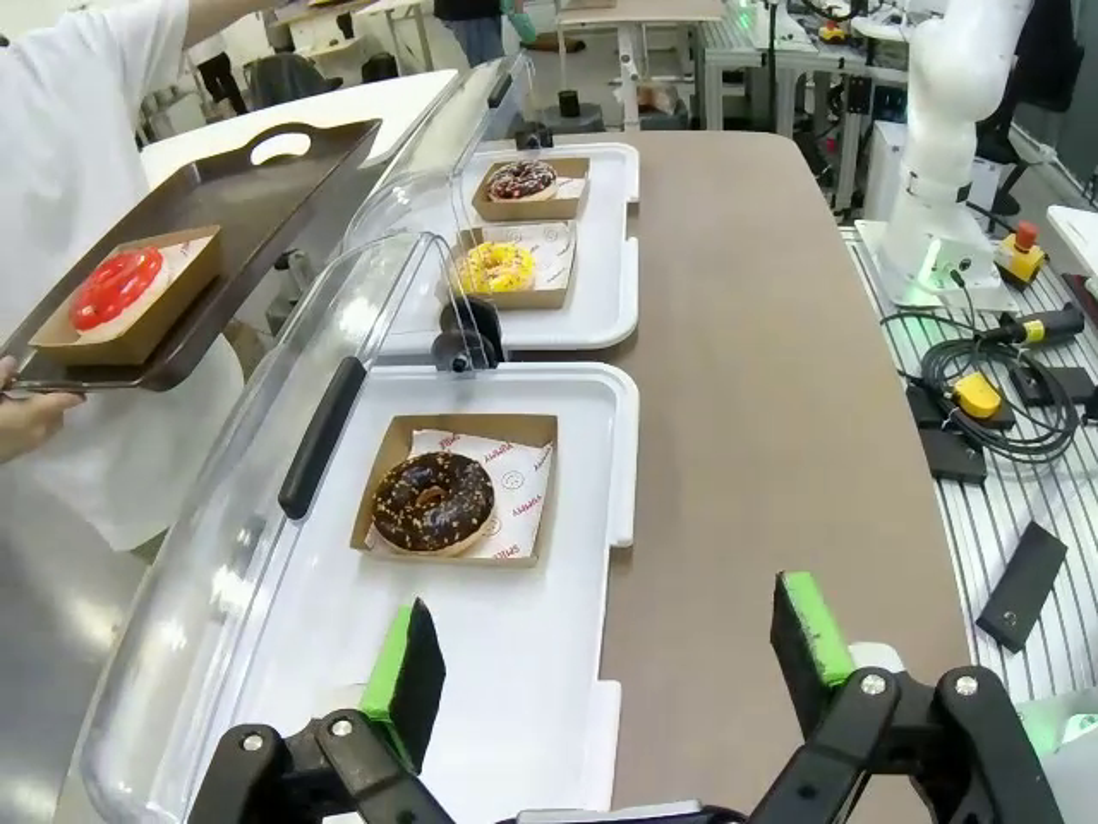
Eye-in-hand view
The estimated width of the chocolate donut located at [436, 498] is 89 millimeters.
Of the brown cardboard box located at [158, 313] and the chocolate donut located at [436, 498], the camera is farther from the chocolate donut.
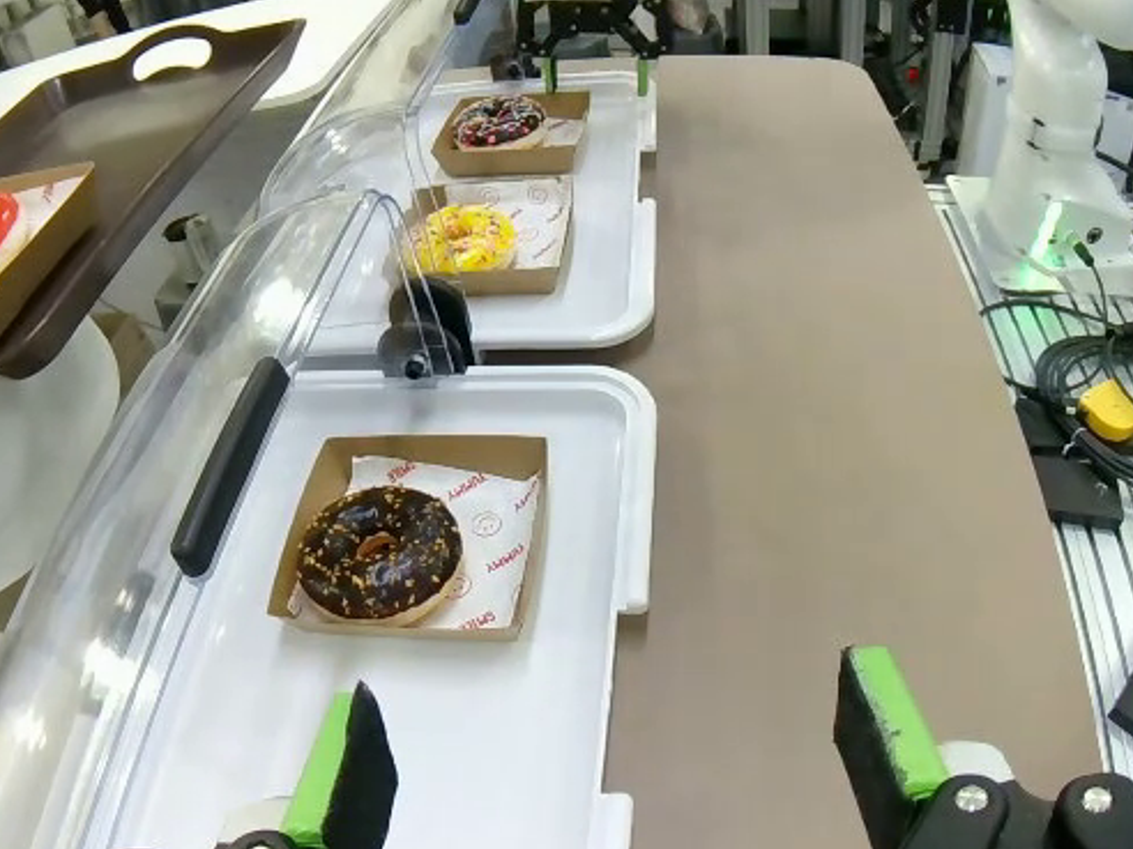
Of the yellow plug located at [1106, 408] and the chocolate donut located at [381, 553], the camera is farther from the yellow plug.
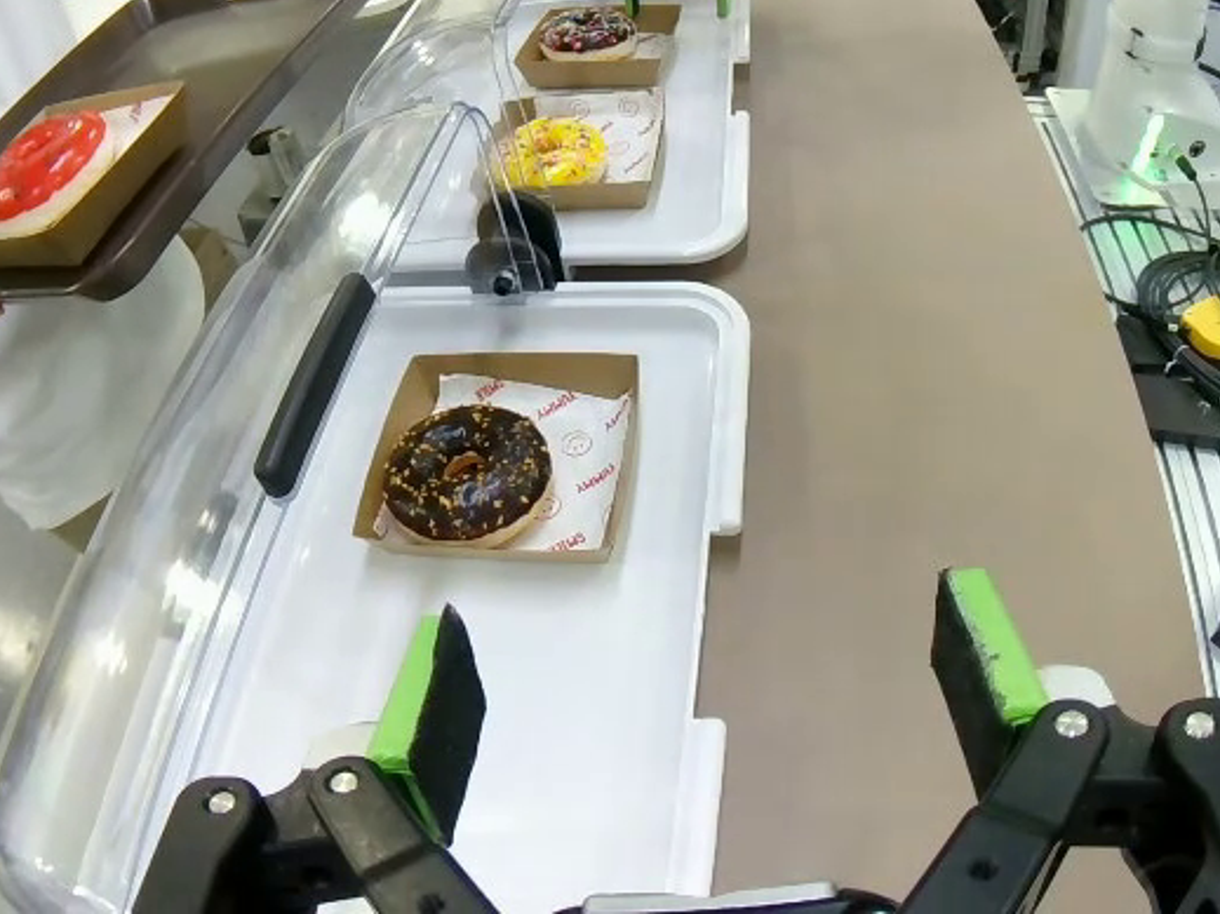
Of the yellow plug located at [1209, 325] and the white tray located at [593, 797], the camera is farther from the yellow plug.
